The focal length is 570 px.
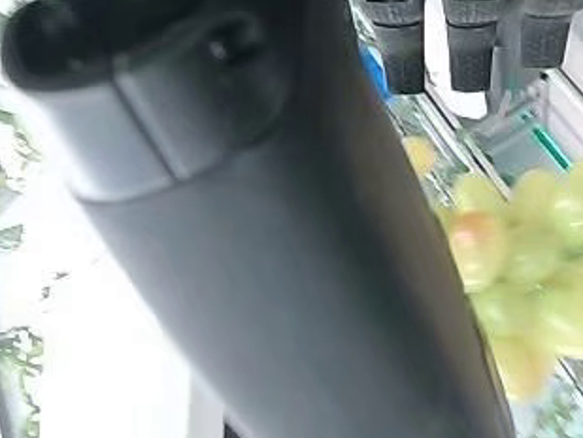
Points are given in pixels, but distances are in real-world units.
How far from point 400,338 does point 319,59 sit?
4.2 cm

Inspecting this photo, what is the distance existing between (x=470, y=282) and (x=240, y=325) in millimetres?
128

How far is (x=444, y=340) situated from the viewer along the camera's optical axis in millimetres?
88

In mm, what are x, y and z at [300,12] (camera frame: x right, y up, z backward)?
(1, 23, -61)

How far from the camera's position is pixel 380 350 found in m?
0.08

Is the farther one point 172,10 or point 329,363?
point 329,363

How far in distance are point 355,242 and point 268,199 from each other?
14 mm

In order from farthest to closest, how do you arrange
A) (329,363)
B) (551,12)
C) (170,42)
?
(551,12) → (329,363) → (170,42)

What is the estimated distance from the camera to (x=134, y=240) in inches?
2.72

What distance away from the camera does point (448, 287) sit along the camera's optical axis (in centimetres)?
8.7

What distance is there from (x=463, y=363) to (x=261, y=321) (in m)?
0.04

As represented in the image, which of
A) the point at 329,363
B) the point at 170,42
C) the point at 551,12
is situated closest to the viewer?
the point at 170,42

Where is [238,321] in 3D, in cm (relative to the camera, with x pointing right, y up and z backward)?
(-0.6, -1.2, -7.5)

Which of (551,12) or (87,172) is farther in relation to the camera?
(551,12)

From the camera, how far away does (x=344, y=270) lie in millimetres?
75

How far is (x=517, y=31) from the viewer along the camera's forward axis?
0.15 metres

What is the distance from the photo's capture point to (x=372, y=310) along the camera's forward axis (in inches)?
3.10

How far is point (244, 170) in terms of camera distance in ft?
0.21

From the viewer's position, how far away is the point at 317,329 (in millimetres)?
77

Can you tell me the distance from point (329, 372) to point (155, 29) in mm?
50

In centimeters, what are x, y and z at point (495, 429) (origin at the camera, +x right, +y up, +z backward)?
(3.7, -3.8, -10.3)

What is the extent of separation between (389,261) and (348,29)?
0.03 metres

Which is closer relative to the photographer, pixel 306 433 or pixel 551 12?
pixel 306 433
